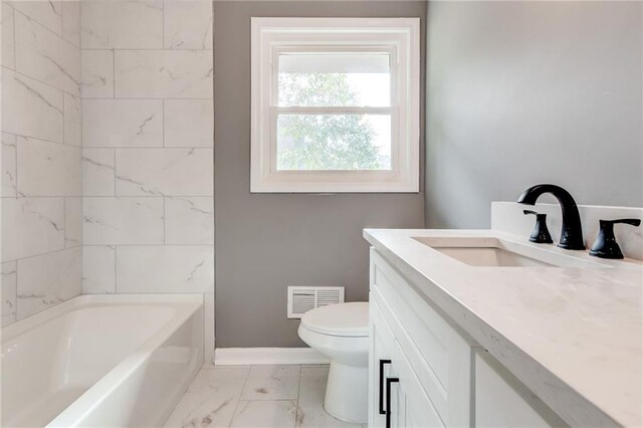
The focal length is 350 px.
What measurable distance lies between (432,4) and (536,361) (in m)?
2.29

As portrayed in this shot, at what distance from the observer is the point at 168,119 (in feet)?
7.19

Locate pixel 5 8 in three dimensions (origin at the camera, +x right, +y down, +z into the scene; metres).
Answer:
(-1.44, -0.93, 1.61)

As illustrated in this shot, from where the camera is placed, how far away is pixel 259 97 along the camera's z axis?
2.21 m

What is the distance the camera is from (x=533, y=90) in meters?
1.14

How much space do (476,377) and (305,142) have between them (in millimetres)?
1998

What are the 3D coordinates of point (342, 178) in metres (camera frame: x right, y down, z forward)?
(0.13, -0.23, 2.28)

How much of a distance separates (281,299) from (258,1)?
1.86 metres

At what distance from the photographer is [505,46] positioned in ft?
4.25

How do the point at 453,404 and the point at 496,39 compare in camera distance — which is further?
the point at 496,39

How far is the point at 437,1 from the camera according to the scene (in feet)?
6.54

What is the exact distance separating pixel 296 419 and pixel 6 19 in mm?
2269

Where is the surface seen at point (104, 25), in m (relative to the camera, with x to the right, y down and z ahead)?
(-1.32, -1.15, 2.17)

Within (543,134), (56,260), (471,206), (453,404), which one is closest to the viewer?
(453,404)

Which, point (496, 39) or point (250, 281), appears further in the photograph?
point (250, 281)

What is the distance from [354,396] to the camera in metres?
1.63

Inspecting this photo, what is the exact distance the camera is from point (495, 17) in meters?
1.36

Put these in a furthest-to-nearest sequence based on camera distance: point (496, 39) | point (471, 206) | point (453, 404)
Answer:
point (471, 206), point (496, 39), point (453, 404)

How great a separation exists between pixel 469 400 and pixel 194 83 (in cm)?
225

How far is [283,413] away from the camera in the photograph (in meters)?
1.69

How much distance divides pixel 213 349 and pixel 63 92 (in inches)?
68.3

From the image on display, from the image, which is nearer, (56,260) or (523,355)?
(523,355)

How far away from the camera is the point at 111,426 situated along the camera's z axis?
1.17 meters
